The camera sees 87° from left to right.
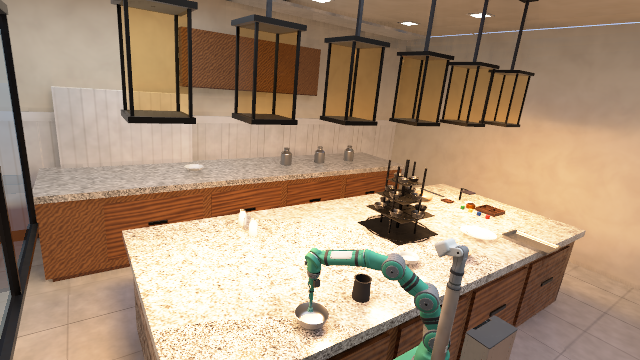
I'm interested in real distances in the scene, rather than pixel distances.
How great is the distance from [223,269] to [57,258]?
2.270 metres

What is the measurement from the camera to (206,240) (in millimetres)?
2584

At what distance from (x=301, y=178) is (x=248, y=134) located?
1312mm

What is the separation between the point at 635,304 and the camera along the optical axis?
13.008 ft

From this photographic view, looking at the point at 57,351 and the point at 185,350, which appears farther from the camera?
the point at 57,351

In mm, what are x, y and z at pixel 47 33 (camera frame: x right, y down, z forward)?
(-3033, -1630, 3769)

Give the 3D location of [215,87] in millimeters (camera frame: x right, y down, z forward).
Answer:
(-1483, -1313, 4806)

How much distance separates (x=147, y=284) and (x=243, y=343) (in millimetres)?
768

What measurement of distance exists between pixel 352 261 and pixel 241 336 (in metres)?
0.663

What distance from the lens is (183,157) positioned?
15.579 feet

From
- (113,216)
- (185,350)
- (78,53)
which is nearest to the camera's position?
(185,350)

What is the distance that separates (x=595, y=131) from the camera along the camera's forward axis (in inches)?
178.28

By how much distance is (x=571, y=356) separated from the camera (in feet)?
9.969

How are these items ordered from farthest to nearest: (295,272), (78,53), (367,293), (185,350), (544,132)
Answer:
(544,132) > (78,53) > (295,272) > (367,293) > (185,350)

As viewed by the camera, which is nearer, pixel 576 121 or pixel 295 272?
pixel 295 272

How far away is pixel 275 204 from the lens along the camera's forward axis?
4628mm

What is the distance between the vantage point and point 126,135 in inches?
168.34

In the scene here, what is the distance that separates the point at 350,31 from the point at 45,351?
5870mm

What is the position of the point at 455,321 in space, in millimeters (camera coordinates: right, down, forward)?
(963, 1006, 2408)

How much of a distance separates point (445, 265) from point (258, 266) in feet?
4.534

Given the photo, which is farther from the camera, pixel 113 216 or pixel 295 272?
pixel 113 216

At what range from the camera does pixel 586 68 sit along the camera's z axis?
4.551 metres

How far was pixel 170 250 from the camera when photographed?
7.846 feet
